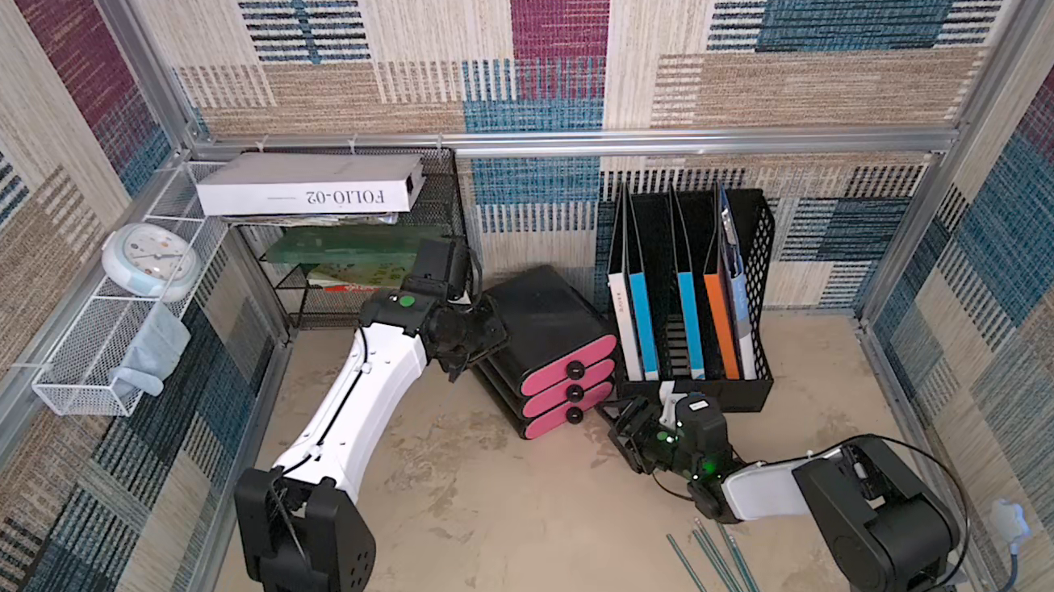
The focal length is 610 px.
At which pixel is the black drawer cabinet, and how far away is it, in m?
(547, 350), 0.946 m
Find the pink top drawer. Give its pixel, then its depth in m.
(569, 367), 0.947 m
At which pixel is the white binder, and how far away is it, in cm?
(622, 306), 90.4 cm
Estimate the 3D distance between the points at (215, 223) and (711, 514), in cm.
75.2
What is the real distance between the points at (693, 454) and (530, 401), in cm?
28.0
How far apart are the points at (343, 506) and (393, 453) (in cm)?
56.8
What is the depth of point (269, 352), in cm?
123.9
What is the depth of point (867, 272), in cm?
119.9
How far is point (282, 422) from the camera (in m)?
1.09
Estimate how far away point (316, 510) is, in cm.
48.1
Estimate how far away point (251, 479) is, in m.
0.50
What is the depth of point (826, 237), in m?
1.14
